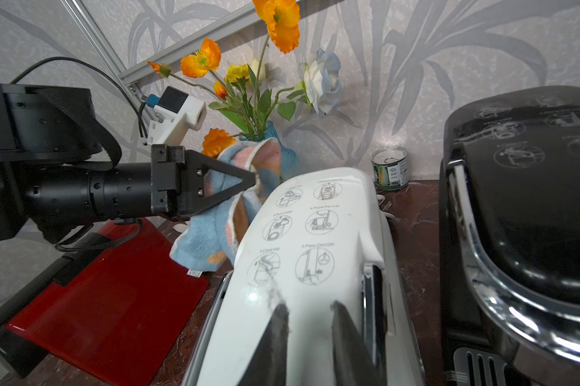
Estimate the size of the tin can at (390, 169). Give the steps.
True size ≈ 9.3 cm
Edge pixels: (388, 146), (392, 190)
Size in the image = √((392 - 388)² + (190 - 146)²) = 44 px
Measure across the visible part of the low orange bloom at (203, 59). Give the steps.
True size ≈ 5.6 cm
Edge pixels: (186, 75), (218, 47)
Size in the image = √((218 - 186)² + (75 - 47)²) = 43 px
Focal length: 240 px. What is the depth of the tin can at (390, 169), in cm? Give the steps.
Depth = focal length · true size / size in the image = 240 · 9.3 / 44 = 50.7 cm
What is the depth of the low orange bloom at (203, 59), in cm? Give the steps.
Depth = focal length · true size / size in the image = 240 · 5.6 / 43 = 31.3 cm
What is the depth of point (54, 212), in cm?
22.1
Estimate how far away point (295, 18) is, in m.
0.379
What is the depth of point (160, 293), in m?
0.401
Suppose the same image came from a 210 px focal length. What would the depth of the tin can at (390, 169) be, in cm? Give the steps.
Depth = focal length · true size / size in the image = 210 · 9.3 / 44 = 44.4 cm
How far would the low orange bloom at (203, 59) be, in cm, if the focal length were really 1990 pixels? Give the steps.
Depth = focal length · true size / size in the image = 1990 · 5.6 / 43 = 259.2 cm
